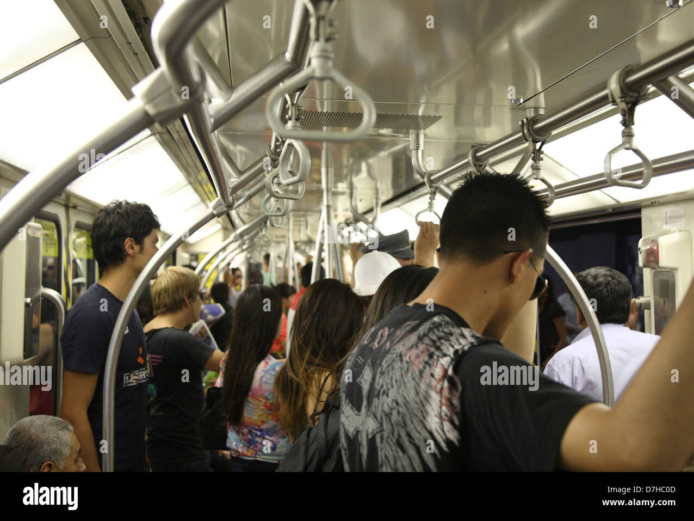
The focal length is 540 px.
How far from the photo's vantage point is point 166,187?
5.52 m

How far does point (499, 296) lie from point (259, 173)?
1.15m

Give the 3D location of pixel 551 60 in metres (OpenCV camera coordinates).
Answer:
(0.76, -0.74, 2.01)

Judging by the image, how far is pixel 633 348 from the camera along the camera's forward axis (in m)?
2.71

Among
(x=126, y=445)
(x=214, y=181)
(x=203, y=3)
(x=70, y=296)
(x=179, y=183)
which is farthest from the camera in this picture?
(x=179, y=183)

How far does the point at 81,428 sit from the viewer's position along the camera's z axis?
2108mm

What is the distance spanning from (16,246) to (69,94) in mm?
831

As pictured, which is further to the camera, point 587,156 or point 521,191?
point 587,156

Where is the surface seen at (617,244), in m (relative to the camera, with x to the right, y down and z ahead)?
(2.11, -0.13, 4.22)

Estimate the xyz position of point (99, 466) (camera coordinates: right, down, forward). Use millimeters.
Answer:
(-1012, 841, 2223)

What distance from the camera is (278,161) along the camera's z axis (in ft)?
6.59

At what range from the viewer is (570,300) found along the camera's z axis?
4.98 meters

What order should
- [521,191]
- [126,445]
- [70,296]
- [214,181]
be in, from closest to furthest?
[521,191], [214,181], [126,445], [70,296]

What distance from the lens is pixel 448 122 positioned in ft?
9.62

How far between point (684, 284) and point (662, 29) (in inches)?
78.9

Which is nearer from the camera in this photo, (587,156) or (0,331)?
(0,331)

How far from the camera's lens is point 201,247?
1290 centimetres

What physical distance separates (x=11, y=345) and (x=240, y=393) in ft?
4.08

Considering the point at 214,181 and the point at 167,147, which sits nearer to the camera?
the point at 214,181

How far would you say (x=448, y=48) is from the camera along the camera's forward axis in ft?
6.27

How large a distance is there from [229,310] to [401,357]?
5.28 m

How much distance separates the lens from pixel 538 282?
1372 millimetres

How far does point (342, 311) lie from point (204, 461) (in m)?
1.61
